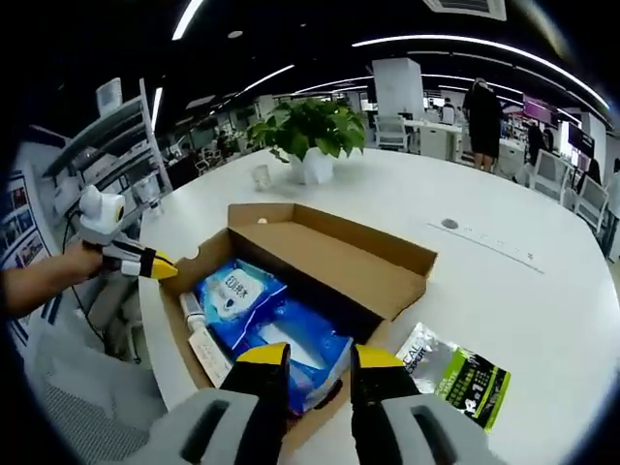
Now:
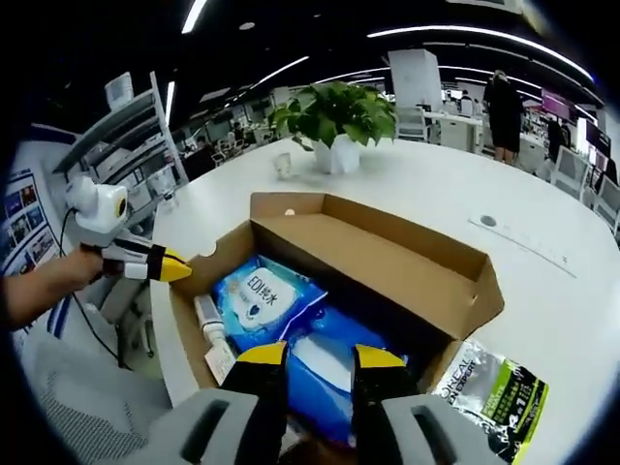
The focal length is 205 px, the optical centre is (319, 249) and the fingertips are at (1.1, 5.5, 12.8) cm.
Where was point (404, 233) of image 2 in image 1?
[361, 237]
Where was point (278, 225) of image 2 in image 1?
[251, 232]
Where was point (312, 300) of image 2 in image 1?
[274, 292]
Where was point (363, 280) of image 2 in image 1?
[319, 277]
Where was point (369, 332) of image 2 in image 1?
[320, 318]
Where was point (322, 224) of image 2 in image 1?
[289, 230]
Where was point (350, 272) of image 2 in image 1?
[308, 270]
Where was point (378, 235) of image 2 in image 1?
[339, 240]
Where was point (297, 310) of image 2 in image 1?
[261, 300]
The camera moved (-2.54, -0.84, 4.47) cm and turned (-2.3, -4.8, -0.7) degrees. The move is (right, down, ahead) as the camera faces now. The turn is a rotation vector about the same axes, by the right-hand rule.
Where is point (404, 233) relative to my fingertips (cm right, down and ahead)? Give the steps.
In image 1: (361, 237)
Lens distortion: too large to triangulate
Depth: about 28.0 cm
Right of the camera: about 12.4 cm
Down from the camera: about -2.3 cm
Offset = (right, down, depth) - fingertips = (12.4, -2.3, 28.0) - (1.1, 5.5, 12.8) = (11.3, -7.8, 15.2) cm
Would closing now pinch that exact spot? no
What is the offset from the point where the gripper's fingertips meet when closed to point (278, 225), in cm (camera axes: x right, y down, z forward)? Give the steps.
In image 1: (251, 232)
Lens distortion: small
Corrected for the turn = (251, 232) rotated by (2.3, 4.8, 0.7) degrees = (270, 223)
Disparity in x = 270 - 278 = -8 px, too small to triangulate
Depth: about 28.1 cm
Right of the camera = (x - centre x) * depth / focal length = (278 - 319) * 28.1 / 205 = -5.6 cm
Down from the camera = (y - centre y) * depth / focal length = (225 - 249) * 28.1 / 205 = -3.3 cm
Offset = (right, down, depth) - fingertips = (-5.6, -3.3, 28.1) - (1.1, 5.5, 12.8) = (-6.7, -8.8, 15.3) cm
Would closing now pinch that exact spot? no
